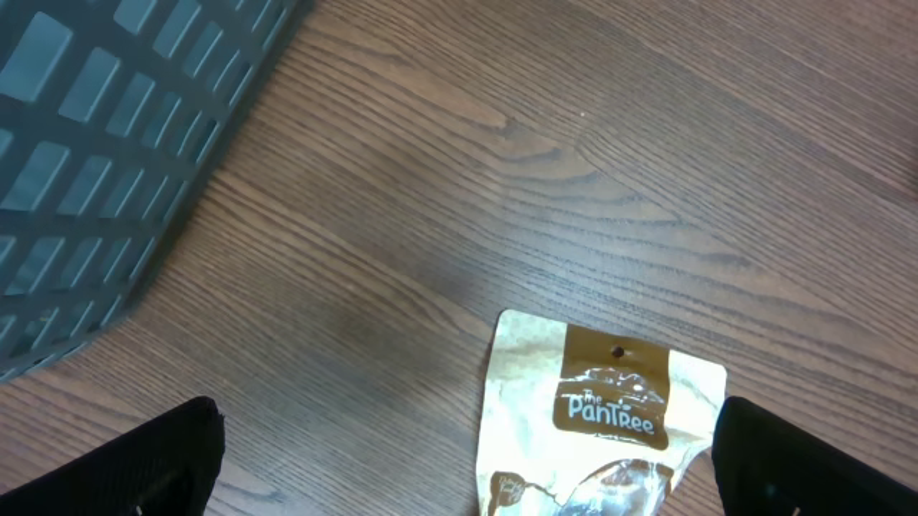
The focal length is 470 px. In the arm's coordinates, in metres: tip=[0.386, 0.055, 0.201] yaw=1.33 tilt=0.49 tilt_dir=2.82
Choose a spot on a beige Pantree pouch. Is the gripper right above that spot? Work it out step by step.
Beige Pantree pouch: pixel (604, 402)
Spot straight below the gripper: (444, 321)
Gap right in the picture ≈ 0.098 m
Gap up in the picture ≈ -0.046 m
Picture right, in the arm's axes = (cos(yaw), sin(yaw)) = (cos(1.33), sin(1.33)) = (0.238, 0.971)
Picture up, in the arm's axes = (-sin(yaw), cos(yaw)) = (-0.971, 0.238)
Move = gap right × picture right + gap up × picture up = 0.098 × (0.238, 0.971) + (-0.046) × (-0.971, 0.238) = (0.068, 0.084) m
New position = tip + move = (0.386, 0.055) + (0.068, 0.084) = (0.454, 0.139) m
Distance to move = √(0.068² + 0.084²) = 0.108 m
Lined up (within 0.02 m)? 0.108 ≥ 0.02, so no
